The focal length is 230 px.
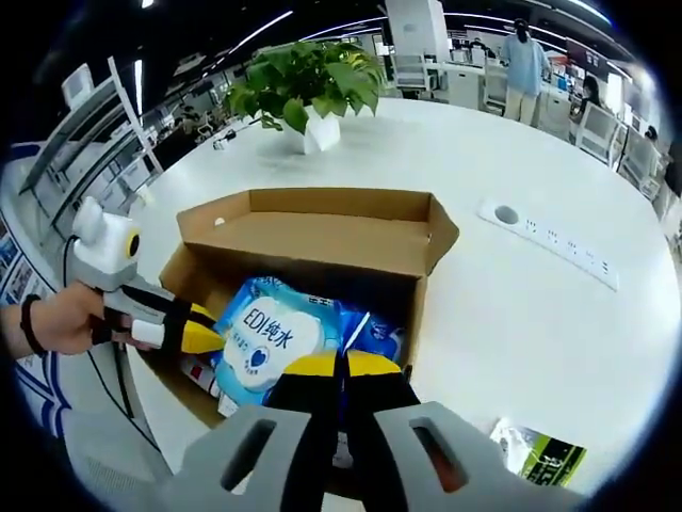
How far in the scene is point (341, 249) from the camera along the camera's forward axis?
19.9cm

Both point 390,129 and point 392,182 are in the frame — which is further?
point 390,129

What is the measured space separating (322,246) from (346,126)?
1.827 ft

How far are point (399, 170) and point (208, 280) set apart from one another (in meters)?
0.375

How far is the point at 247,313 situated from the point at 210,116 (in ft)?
19.477

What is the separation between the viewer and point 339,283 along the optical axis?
0.603 feet

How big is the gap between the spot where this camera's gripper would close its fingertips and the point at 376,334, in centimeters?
4.0

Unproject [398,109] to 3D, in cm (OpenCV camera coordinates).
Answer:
(19.8, -50.3, 66.0)

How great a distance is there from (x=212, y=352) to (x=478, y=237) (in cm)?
34.2

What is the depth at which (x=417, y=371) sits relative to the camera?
7.16 inches

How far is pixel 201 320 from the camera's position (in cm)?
20.0

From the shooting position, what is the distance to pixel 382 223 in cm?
27.2

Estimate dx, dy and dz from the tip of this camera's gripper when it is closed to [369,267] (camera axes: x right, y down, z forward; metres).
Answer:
(0.009, -0.045, 0.035)

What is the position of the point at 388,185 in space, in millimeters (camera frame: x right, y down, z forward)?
(80, -116, 370)

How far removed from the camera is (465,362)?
17.4 cm

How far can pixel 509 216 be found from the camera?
270mm

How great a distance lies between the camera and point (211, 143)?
1041mm

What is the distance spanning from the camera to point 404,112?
0.622 meters

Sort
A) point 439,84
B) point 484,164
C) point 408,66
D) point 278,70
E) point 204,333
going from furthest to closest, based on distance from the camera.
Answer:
point 439,84
point 408,66
point 484,164
point 278,70
point 204,333

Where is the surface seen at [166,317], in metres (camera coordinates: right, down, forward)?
(-0.164, 0.061, 0.157)

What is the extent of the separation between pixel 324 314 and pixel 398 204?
189 mm

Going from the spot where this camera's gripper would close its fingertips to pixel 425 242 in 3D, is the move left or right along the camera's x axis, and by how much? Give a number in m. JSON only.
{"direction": "right", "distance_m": 0.069}

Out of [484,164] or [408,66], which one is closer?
[484,164]

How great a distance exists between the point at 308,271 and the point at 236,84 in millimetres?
498

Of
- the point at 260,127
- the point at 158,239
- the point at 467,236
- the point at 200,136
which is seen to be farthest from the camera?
the point at 200,136

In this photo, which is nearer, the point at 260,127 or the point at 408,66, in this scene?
the point at 260,127

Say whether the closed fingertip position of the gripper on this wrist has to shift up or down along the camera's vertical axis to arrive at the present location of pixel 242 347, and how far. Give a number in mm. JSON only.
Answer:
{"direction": "down", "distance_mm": 21}
